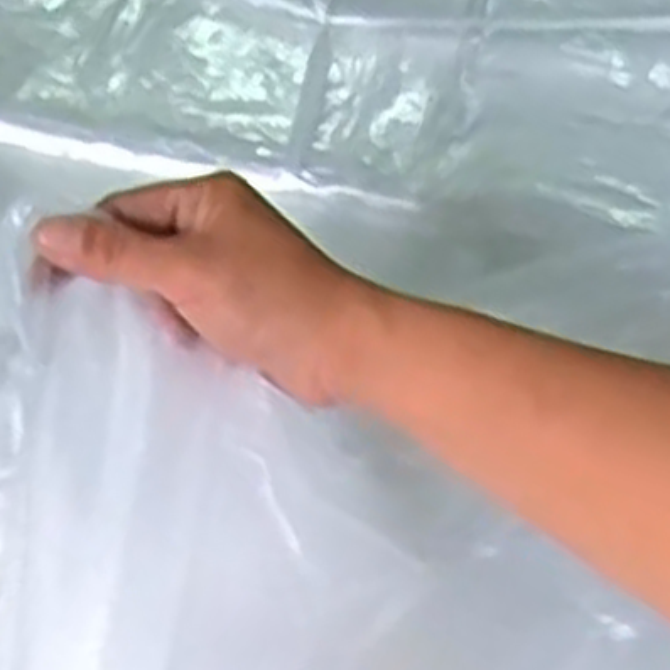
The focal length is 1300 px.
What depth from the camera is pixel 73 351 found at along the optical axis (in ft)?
1.458

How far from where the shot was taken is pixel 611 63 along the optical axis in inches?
27.20

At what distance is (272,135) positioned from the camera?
651 millimetres

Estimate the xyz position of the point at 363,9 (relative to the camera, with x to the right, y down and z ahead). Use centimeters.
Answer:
(1.6, -17.5, 70.4)

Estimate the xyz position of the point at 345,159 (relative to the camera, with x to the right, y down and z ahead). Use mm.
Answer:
(5, -86, 644)

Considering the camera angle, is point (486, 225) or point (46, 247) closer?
point (46, 247)

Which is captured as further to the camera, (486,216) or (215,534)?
(486,216)

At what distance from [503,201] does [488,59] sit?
0.316 ft

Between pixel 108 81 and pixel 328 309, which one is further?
pixel 108 81

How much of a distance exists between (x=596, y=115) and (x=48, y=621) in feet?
1.345

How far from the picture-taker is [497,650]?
0.485 meters

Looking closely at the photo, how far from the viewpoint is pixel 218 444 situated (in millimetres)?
450

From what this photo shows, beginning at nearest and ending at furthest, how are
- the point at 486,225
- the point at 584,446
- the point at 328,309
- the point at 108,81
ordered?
the point at 584,446 < the point at 328,309 < the point at 486,225 < the point at 108,81

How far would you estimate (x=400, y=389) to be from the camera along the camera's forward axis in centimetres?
42.4

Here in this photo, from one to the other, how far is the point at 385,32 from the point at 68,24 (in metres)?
0.170

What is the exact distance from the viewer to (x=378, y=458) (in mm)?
534

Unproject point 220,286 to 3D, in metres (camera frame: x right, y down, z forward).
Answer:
(-0.038, -0.016, 0.434)

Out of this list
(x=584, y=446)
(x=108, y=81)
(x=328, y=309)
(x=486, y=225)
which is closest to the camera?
(x=584, y=446)

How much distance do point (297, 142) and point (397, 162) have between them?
5.0 cm

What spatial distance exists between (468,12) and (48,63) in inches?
8.84

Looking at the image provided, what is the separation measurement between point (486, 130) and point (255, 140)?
0.116 metres

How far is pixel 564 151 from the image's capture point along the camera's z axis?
65.2 centimetres

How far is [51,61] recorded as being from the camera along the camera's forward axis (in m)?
0.693
